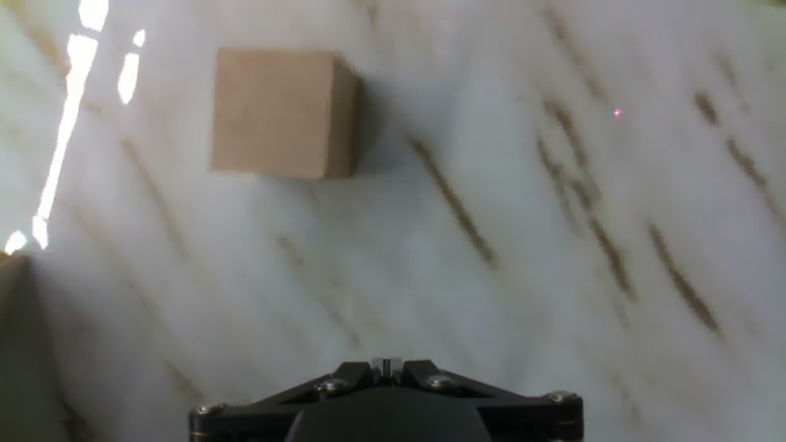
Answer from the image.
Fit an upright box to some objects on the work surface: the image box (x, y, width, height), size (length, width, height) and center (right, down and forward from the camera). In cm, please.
1. brown cardboard box: [212, 49, 148, 129]; [6.0, 5.9, 6.0]; [-5.2, -5.4, 29.5] cm

